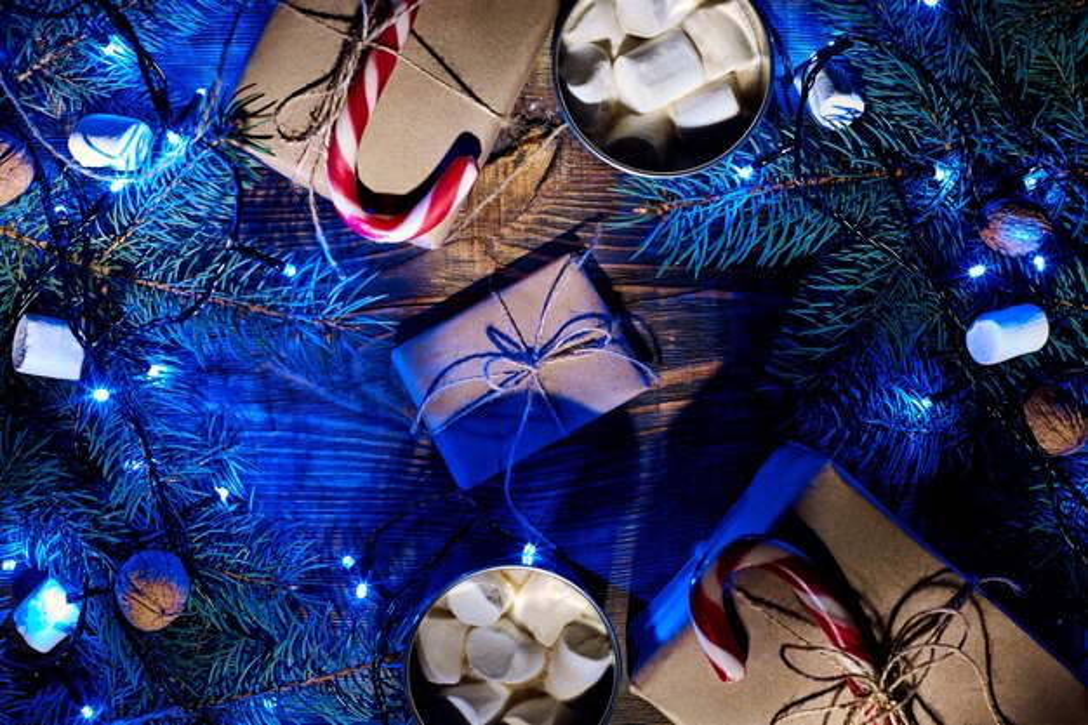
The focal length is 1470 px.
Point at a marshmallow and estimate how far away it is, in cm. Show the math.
Location: (657, 72)
Opposite edges: (619, 94), (697, 51)
Apparent size = sqrt((697 - 619)^2 + (94 - 51)^2) = 89 px
Real size ≈ 3.7 cm
Distance from the camera = focal length * real size / apparent size = 1470 * 3.7 / 89 = 61.1 cm
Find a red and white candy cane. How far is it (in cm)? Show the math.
Location: (800, 586)
Opposite edges: (694, 581), (871, 656)
Apparent size = sqrt((871 - 694)^2 + (656 - 581)^2) = 192 px
Real size ≈ 7.6 cm
Distance from the camera = focal length * real size / apparent size = 1470 * 7.6 / 192 = 58.2 cm
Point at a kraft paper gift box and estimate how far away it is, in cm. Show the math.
Location: (515, 338)
Opposite edges: (424, 421), (614, 319)
Apparent size = sqrt((614 - 424)^2 + (421 - 319)^2) = 216 px
Real size ≈ 9.4 cm
Distance from the camera = focal length * real size / apparent size = 1470 * 9.4 / 216 = 64.0 cm
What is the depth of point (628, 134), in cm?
62.1
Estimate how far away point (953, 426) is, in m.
0.622
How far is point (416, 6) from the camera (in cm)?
60.4
